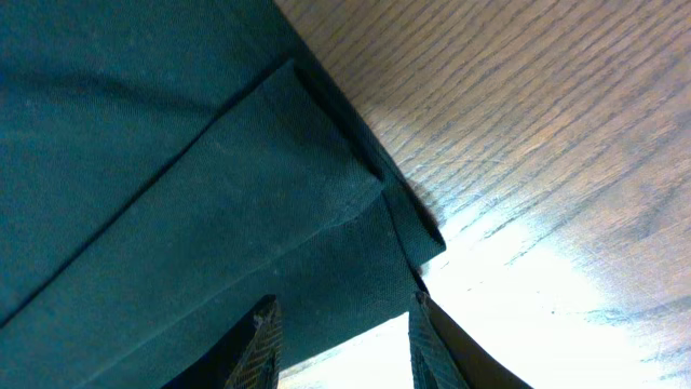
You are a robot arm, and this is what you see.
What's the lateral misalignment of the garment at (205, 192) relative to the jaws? Left: 0.065 meters
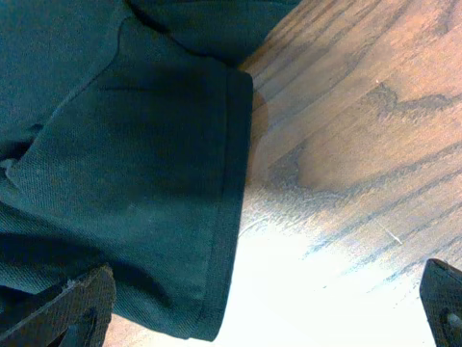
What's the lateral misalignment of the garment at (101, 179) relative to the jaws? Left: 0.086 meters
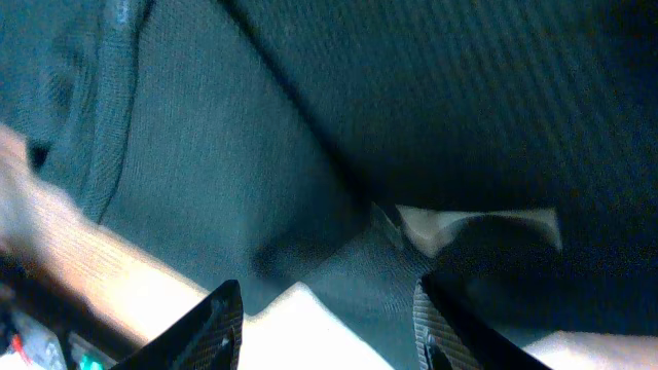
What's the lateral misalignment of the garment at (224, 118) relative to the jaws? Left: 0.041 meters
